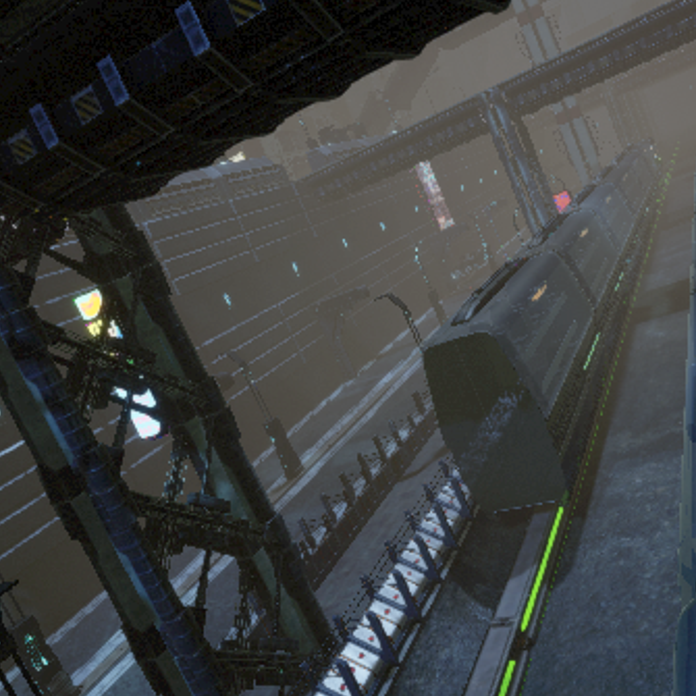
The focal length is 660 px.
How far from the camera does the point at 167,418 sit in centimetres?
1362

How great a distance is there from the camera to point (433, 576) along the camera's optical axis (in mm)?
15662

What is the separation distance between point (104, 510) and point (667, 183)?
7030 centimetres

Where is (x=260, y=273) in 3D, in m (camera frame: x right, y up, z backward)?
(-4.43, 4.17, -36.56)

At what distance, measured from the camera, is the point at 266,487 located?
2815 centimetres

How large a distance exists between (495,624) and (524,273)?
12236mm

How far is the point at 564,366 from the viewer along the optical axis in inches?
775

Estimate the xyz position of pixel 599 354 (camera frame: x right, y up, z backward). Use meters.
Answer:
(8.48, -0.18, -21.38)

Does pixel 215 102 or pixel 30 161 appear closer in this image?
pixel 215 102

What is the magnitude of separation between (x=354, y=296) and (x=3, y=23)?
96.3 ft

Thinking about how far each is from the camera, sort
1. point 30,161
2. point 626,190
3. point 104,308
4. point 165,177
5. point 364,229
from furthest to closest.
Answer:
1. point 364,229
2. point 626,190
3. point 104,308
4. point 165,177
5. point 30,161

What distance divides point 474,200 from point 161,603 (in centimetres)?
5841

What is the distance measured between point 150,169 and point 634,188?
3985cm

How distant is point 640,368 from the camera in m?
24.4

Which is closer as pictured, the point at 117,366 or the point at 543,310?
the point at 117,366

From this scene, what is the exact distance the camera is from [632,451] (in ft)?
62.6

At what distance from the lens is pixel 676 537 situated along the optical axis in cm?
1471

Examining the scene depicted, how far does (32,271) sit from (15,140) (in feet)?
7.90

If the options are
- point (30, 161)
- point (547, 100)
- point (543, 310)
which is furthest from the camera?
point (547, 100)

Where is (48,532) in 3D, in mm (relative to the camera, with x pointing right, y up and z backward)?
(-9631, -5947, -24629)

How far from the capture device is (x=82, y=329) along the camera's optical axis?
89.7ft

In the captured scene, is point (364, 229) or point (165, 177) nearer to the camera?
point (165, 177)

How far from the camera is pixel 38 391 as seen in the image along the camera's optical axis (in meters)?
10.9
